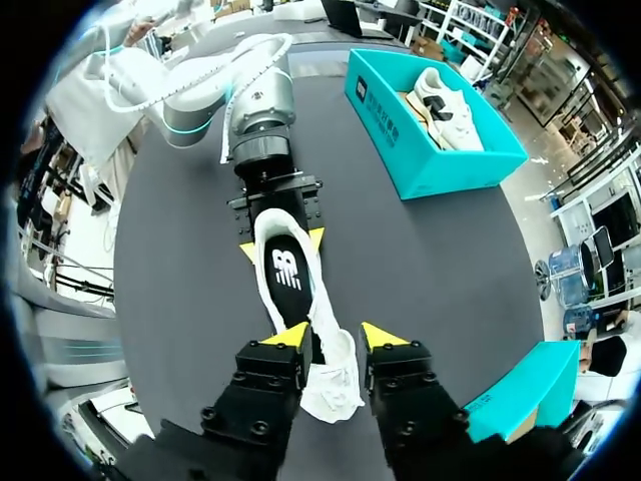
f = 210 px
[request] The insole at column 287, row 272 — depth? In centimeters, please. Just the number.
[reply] 27.7
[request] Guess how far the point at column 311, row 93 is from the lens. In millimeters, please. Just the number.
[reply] 453
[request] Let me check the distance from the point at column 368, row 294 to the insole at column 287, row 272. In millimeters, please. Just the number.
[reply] 126
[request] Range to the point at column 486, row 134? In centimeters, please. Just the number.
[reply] 36.6
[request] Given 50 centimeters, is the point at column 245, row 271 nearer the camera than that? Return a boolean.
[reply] true
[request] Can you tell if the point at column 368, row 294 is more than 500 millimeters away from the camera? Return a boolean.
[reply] false
